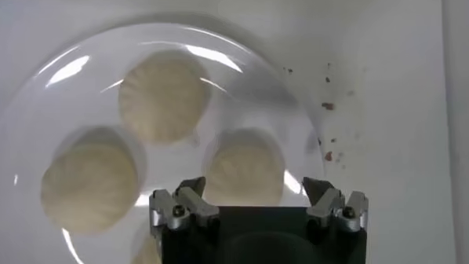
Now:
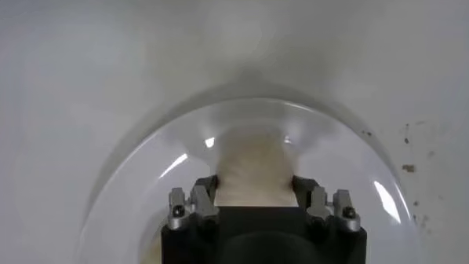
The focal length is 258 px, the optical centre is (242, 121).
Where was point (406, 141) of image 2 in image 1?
[327, 79]
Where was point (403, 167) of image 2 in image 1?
[322, 105]
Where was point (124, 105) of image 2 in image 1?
[41, 30]
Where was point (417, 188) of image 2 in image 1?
[335, 126]
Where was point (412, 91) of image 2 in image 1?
[336, 31]
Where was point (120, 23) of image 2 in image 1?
out of view
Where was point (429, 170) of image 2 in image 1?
[348, 109]
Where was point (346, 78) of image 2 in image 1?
[269, 14]
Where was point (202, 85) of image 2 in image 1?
[122, 14]
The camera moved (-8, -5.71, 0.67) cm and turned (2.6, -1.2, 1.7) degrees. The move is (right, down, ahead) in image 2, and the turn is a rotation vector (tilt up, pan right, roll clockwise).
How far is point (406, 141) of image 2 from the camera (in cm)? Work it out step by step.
Match in image 1: (327, 79)
Lens distortion: small
Corrected for the turn = (327, 79) rotated by (-2.6, 1.2, -1.7) degrees = (331, 88)
Disparity in x = 331 - 406 = -75 px
Pixels from centre = 331 - 242 = 89 px
Depth = (focal length * move right - pixels from centre * move ahead) / disparity = (258 * (-8) - 89 * 0.67) / (-75) = (-2064 - 59.63) / (-75) = -2123.63 / (-75) = 28.3 cm
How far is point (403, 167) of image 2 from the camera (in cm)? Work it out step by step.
Match in image 1: (322, 105)
Lens distortion: small
Corrected for the turn = (322, 105) rotated by (-2.6, 1.2, -1.7) degrees = (327, 114)
Disparity in x = 327 - 403 = -76 px
Pixels from centre = 327 - 242 = 85 px
Depth = (focal length * move right - pixels from centre * move ahead) / disparity = (258 * (-8) - 85 * 0.67) / (-76) = (-2064 - 56.95) / (-76) = -2120.95 / (-76) = 27.9 cm
